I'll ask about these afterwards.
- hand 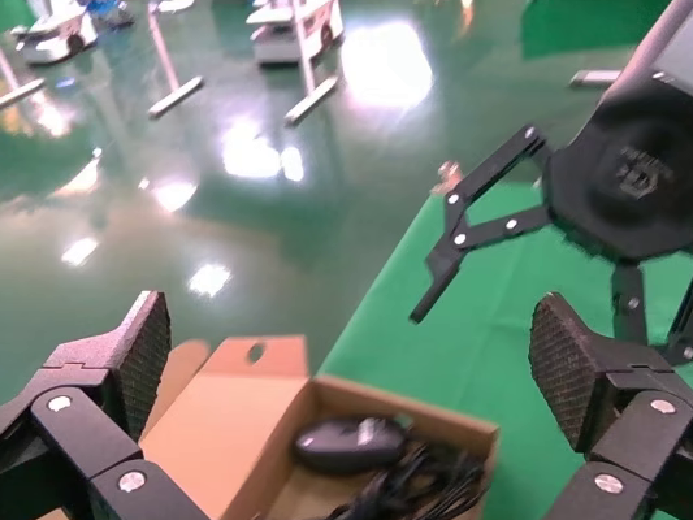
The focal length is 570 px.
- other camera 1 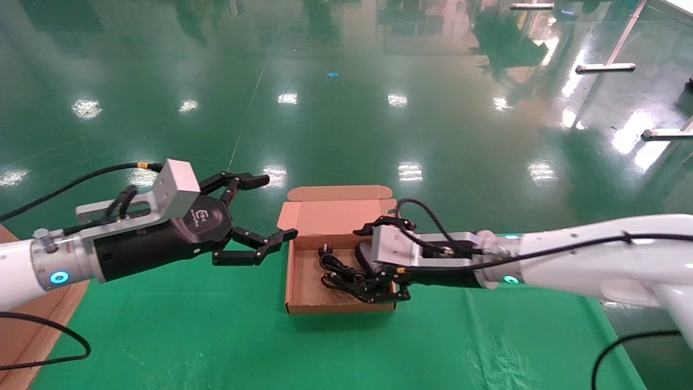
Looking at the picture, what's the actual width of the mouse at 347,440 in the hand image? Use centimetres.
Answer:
5.1 cm
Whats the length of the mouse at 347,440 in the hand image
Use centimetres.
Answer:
10.5 cm
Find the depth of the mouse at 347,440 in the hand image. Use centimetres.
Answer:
51.8 cm
